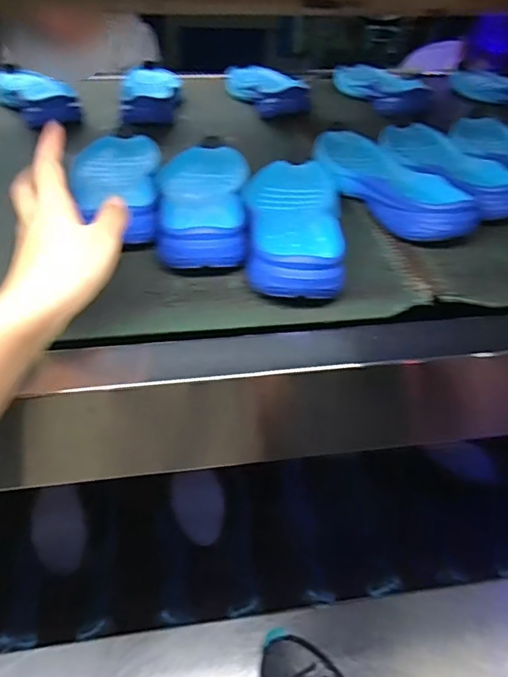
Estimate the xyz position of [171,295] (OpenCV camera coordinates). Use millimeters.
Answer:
(-67, -35, 415)

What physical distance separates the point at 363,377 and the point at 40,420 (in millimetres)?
491

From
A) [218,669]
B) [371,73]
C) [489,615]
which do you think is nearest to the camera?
[218,669]

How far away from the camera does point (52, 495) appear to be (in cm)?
72.3

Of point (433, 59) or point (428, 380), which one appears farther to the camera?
point (433, 59)

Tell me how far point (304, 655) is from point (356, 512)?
0.223m

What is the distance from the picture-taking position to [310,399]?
744 mm

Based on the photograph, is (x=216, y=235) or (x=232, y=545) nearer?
(x=216, y=235)

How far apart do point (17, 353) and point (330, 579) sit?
61.2cm

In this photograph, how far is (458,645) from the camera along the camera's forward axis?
1.989ft

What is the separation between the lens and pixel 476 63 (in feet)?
3.794

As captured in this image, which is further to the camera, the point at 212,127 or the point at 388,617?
the point at 212,127

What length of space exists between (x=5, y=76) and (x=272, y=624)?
2.884 ft

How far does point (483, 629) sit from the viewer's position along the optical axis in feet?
2.035

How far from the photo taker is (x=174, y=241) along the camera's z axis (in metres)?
0.424

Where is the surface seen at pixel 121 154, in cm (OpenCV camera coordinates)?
(-15.2, -21.2, 59.1)

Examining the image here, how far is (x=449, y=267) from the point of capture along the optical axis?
0.459m

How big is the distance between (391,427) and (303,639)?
10.99 inches

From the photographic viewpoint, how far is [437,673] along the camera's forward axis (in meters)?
0.583

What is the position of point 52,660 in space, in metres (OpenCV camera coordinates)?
(-0.227, 0.362, 0.577)

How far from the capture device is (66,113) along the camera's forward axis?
0.708 metres

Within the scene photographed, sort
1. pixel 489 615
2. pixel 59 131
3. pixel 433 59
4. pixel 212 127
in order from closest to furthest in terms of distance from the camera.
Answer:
pixel 59 131 < pixel 489 615 < pixel 212 127 < pixel 433 59

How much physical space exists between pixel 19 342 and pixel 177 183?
0.308m
